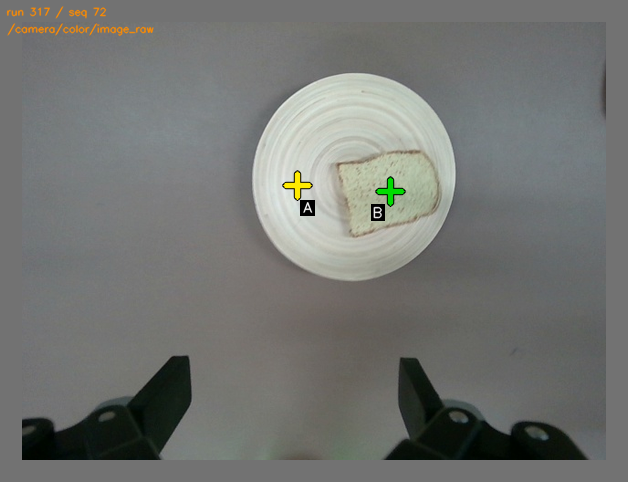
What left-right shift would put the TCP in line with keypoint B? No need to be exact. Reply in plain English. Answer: Probably 0.12 m to the right.
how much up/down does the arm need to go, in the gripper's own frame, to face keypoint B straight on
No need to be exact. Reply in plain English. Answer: Target offset 0.11 m up.
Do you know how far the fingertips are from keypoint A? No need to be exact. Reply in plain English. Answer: My estimate: 0.41 m.
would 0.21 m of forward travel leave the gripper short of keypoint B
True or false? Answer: True.
